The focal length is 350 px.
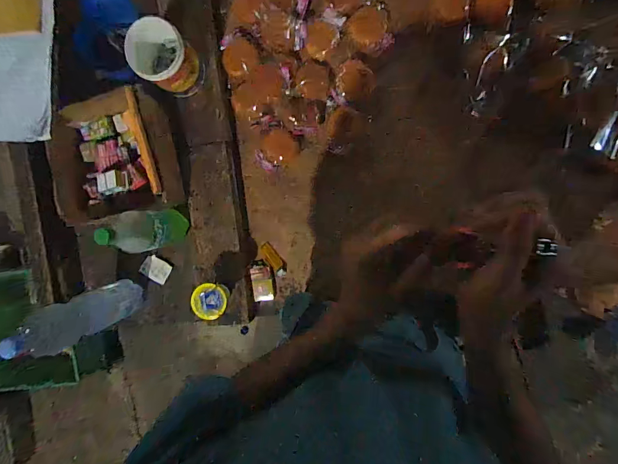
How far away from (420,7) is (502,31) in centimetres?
17.3

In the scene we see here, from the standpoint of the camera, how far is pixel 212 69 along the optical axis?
0.79 metres

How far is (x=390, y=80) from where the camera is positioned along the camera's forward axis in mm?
790

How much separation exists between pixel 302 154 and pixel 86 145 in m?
0.51

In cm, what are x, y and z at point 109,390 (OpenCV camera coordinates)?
(-46.1, 36.6, 80.2)

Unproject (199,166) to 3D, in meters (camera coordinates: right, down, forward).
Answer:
(-0.251, -0.152, 0.803)

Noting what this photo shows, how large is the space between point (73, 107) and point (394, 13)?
72.2 cm

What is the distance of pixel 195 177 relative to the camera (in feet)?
2.64

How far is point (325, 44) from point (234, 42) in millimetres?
203

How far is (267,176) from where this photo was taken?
2.677ft

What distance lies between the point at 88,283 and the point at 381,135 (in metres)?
0.82

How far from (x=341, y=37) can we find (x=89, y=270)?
83.0cm

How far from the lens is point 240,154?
817 mm

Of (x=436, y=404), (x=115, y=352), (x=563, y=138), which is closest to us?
(x=436, y=404)

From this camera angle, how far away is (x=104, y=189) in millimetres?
799

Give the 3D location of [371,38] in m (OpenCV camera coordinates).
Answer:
(0.134, -0.418, 0.766)

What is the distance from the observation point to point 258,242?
837mm

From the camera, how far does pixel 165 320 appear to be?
0.90 metres

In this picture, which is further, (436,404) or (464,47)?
(464,47)

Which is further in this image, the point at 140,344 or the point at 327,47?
the point at 140,344

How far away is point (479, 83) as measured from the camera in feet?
2.49

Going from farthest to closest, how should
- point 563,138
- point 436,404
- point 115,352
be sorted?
1. point 115,352
2. point 563,138
3. point 436,404
